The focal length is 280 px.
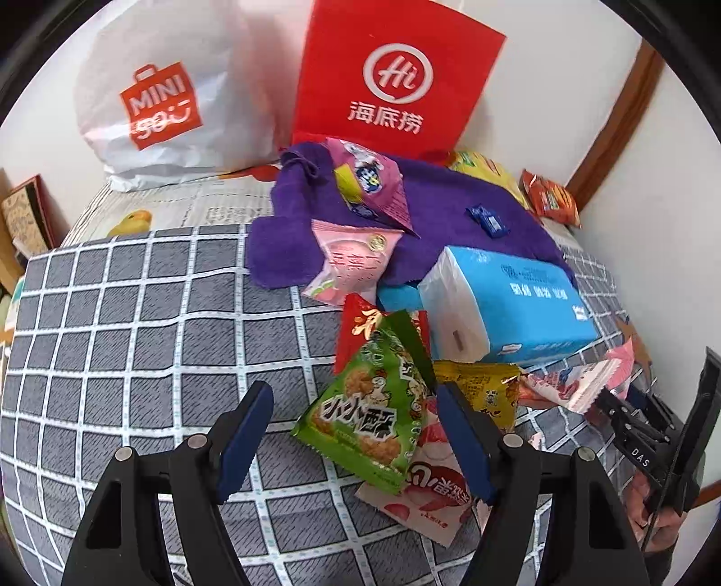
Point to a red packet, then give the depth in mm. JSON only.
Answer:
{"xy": [361, 325], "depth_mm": 173}

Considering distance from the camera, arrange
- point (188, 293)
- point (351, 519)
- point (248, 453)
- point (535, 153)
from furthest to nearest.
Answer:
point (535, 153) → point (188, 293) → point (351, 519) → point (248, 453)

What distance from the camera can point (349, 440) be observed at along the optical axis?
122mm

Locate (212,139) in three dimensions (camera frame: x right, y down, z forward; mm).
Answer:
(-160, -193, 234)

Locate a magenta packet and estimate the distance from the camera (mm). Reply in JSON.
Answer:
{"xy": [374, 180], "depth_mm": 228}

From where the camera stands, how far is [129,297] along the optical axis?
162mm

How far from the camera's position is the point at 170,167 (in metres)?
0.243

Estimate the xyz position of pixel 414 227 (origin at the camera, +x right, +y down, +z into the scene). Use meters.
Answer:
(0.064, -0.093, 0.285)

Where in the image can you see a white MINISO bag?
(158, 99)

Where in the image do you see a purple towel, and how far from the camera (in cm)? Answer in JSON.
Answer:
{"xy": [451, 203], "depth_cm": 34.0}

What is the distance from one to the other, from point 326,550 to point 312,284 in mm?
167

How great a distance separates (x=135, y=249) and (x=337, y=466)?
9.12 inches

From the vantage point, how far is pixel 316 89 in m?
0.245

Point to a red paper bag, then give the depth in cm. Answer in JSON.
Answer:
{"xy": [397, 77], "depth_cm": 23.9}

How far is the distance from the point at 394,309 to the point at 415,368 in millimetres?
86

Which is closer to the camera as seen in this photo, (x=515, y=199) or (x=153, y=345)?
(x=153, y=345)

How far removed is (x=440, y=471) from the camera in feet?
0.403

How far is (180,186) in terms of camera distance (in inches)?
10.22

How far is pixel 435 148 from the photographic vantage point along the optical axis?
32.6 cm

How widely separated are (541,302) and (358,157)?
19.9 cm

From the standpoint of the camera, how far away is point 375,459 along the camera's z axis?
0.114m

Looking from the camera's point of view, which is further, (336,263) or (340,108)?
(340,108)

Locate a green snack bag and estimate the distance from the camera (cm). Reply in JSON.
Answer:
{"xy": [370, 406], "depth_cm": 12.3}
